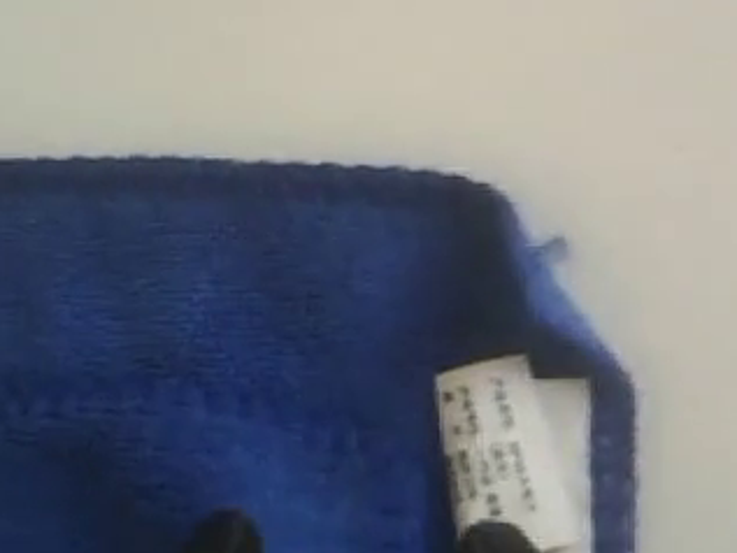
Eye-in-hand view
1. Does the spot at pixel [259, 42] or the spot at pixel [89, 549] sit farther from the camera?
The spot at pixel [259, 42] is deeper.
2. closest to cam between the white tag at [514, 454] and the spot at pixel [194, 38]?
The white tag at [514, 454], it seems.
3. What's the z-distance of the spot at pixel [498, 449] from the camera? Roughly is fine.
That's 15 cm.
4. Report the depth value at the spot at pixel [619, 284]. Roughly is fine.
About 15 cm.
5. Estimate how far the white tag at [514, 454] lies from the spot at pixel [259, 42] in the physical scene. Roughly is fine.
I'd say 7 cm.
